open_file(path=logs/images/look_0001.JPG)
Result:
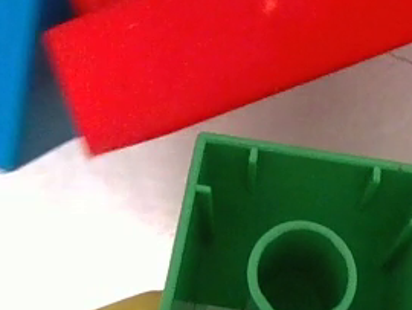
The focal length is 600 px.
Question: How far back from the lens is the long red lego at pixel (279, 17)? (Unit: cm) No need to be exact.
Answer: 8

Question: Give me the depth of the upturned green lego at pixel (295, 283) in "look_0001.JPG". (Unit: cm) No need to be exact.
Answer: 10

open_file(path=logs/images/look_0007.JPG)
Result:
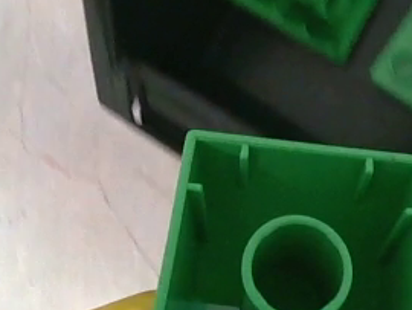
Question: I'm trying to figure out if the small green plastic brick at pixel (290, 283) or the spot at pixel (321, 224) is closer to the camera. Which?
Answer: spot at pixel (321, 224)

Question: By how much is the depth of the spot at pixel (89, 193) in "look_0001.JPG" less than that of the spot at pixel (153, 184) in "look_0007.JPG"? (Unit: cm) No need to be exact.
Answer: 9

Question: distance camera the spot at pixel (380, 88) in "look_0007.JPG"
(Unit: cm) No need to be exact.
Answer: 19

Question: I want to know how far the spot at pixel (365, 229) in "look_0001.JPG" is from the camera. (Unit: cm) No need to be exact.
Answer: 9

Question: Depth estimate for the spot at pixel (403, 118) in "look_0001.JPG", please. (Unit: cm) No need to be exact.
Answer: 11

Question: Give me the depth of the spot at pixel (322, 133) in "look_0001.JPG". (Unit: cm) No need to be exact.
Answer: 11

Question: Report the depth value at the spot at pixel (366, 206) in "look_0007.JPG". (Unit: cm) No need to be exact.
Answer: 9

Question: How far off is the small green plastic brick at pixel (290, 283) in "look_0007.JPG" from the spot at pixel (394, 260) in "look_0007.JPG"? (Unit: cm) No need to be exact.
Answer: 2

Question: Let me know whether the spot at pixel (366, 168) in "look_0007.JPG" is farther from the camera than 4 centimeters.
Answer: Yes.

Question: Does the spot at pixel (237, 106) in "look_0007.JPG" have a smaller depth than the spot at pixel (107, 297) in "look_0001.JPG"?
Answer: No.

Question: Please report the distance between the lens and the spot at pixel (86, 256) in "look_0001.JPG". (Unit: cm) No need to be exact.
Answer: 13

